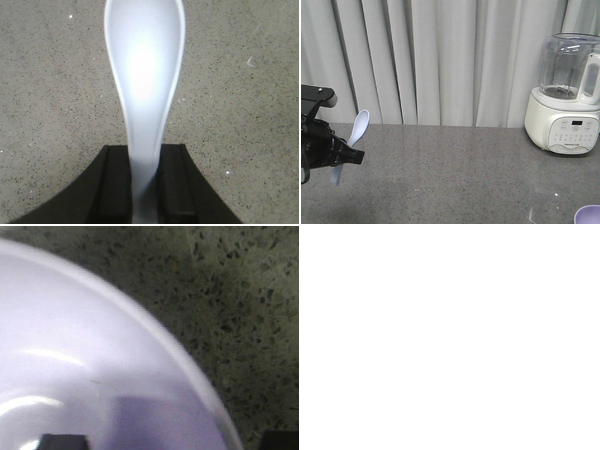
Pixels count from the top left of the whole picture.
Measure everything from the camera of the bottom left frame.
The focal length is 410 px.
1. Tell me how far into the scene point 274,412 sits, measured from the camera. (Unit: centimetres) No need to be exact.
It's 13 cm away.
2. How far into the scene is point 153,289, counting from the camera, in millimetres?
Its depth is about 135 mm.
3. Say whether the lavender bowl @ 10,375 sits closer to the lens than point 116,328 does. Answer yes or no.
No.
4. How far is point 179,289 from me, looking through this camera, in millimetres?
I'd estimate 134 mm.
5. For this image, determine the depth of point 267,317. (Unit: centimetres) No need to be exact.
Approximately 13 cm.
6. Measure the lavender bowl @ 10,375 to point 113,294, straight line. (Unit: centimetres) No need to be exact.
Around 7 cm, point to point.
